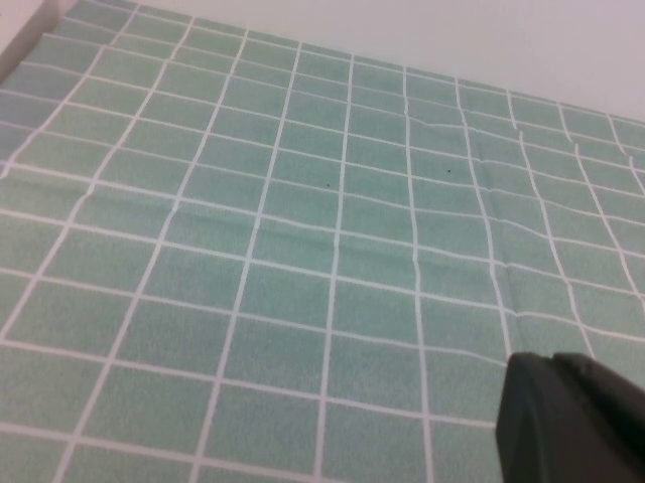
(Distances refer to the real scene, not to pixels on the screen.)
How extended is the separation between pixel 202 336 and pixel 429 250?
16.0 centimetres

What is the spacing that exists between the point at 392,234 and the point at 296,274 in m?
0.078

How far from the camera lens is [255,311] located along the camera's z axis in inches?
12.65

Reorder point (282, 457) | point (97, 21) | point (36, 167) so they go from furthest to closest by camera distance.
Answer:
point (97, 21) > point (36, 167) > point (282, 457)

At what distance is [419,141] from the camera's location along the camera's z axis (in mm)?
492

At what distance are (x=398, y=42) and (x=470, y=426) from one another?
39.9cm

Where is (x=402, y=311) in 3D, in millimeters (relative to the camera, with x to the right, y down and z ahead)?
(44, 36, 344)

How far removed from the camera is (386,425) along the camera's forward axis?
28.7 centimetres

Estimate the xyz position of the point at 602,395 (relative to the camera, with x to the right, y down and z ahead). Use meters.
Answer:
(0.043, 0.023, 0.096)

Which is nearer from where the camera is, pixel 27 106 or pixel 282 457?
pixel 282 457

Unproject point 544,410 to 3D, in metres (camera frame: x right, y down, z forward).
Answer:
(0.032, 0.024, 0.090)

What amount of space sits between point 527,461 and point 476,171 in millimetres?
400

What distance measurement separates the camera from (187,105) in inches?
18.13

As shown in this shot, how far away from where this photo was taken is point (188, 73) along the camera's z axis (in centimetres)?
49.4

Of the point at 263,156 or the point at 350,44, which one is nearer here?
the point at 263,156

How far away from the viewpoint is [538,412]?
9.1 centimetres

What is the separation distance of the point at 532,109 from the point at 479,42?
0.081 meters

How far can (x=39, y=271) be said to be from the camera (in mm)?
315

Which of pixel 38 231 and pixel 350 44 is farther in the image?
pixel 350 44

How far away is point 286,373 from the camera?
0.296 meters

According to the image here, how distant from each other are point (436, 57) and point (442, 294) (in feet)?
1.022

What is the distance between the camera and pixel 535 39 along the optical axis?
0.574 metres

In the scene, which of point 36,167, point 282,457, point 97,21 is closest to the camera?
point 282,457
